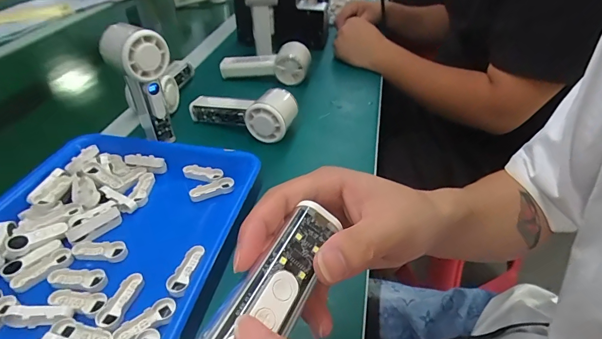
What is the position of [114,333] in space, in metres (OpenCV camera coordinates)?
(-0.146, 0.129, 0.287)

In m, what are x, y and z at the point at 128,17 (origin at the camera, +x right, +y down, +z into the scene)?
(-0.588, -0.520, 1.251)

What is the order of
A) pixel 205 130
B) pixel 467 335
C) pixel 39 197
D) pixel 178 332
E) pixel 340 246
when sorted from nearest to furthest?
pixel 340 246 → pixel 178 332 → pixel 39 197 → pixel 467 335 → pixel 205 130

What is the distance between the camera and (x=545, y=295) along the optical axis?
0.48m

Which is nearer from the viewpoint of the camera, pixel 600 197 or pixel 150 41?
pixel 600 197

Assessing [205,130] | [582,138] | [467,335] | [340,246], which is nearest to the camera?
[340,246]

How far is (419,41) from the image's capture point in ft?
2.94

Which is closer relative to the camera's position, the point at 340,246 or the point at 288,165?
the point at 340,246

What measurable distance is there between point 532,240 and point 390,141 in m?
0.36

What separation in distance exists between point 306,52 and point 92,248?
0.46 metres

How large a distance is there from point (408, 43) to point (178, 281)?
77.5cm

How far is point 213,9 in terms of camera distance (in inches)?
43.75

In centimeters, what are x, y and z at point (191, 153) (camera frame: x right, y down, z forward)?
(-13.4, -2.0, 44.6)

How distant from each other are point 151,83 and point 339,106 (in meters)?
0.28

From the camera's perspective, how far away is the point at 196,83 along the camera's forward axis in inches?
25.15

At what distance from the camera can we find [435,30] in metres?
0.91

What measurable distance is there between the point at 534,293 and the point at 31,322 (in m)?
0.55

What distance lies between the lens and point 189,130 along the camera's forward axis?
1.794ft

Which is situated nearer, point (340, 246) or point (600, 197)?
point (340, 246)

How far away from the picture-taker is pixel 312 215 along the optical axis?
0.646ft

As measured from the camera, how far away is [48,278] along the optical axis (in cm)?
32.7

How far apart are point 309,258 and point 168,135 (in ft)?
1.25

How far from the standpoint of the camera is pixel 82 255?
1.139 ft
